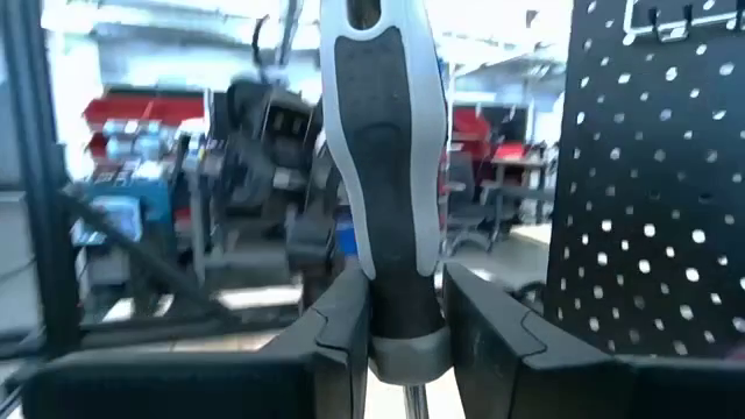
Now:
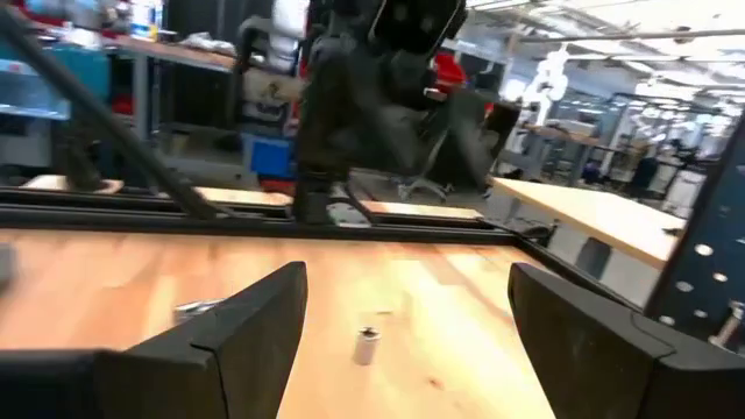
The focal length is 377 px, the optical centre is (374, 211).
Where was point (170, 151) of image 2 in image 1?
[226, 248]
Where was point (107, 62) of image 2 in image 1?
[167, 185]
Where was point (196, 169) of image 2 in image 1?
[249, 261]
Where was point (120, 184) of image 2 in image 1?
[170, 302]
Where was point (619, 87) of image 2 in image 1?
hidden
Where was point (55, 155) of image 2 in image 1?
[132, 270]
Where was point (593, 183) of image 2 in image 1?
hidden
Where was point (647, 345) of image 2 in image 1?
on the gripper
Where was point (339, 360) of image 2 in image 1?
out of view
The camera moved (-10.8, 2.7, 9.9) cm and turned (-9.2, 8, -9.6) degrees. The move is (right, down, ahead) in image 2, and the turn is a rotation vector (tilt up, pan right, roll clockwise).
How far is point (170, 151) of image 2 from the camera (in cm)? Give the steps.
Same point in image 1: (226, 248)
Lens distortion: small
Without the rotation = (226, 248) rotated by (9.2, -8, 9.6) degrees = (162, 156)
Disparity in x = 162 - 170 = -8 px, too small to triangulate
Estimated depth: about 241.8 cm
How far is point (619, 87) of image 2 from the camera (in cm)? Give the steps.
Same point in image 1: hidden, so can't triangulate
Estimated depth: about 391.4 cm
